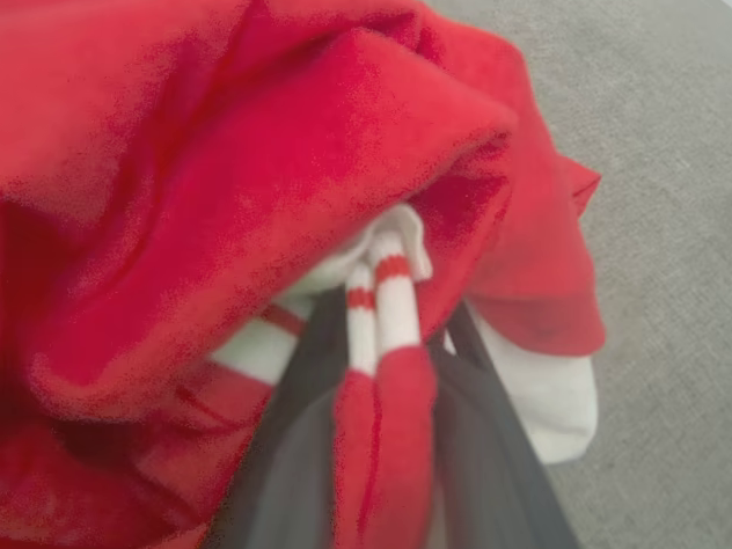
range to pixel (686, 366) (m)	0.172
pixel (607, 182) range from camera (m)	0.208
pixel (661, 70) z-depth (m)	0.284
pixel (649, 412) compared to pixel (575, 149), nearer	pixel (649, 412)
